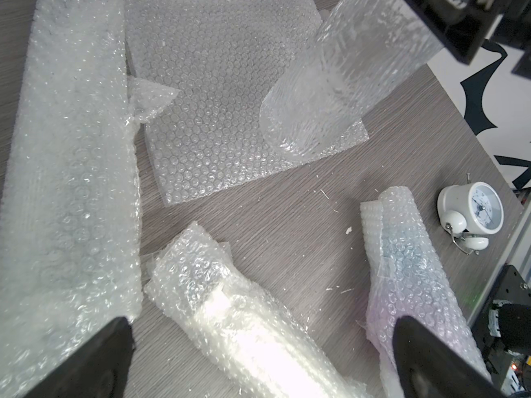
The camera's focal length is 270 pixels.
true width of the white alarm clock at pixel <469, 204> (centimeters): 10
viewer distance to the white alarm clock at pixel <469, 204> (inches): 16
